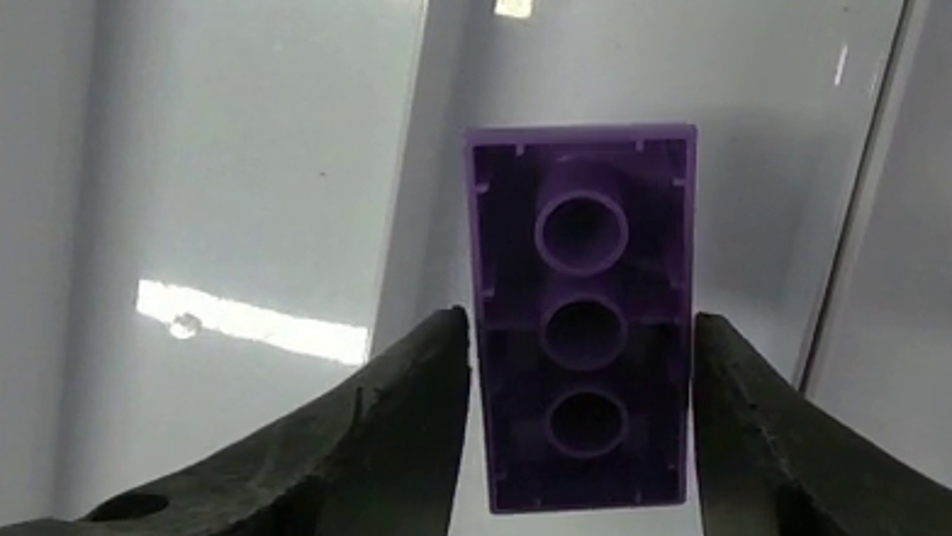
Input: Starting from the centre of the picture, which direction leads away from the white tray at <144, 186>, left or right?
[A] right [B] left
Output: [A] right
Input: If the robot turned its wrist camera as little as possible so that the white tray at <144, 186> ended up dead centre, would it turn left or right?
[A] left [B] right
Output: [A] left
